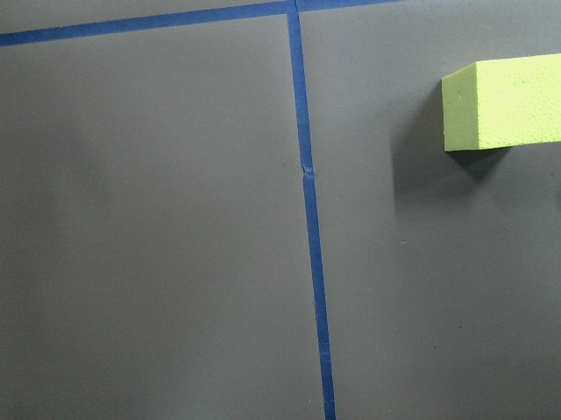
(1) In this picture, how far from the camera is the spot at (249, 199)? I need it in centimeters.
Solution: About 34.7 cm from the camera.
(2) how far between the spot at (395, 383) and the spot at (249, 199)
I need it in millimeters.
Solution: It comes to 214 mm.
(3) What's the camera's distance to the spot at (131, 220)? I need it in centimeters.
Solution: The camera is 35.0 cm from the spot at (131, 220).
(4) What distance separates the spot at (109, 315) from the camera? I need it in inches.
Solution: That's 14.2 in.
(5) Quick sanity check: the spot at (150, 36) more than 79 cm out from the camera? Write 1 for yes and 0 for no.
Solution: 0
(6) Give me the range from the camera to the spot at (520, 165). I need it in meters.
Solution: Its depth is about 0.343 m.
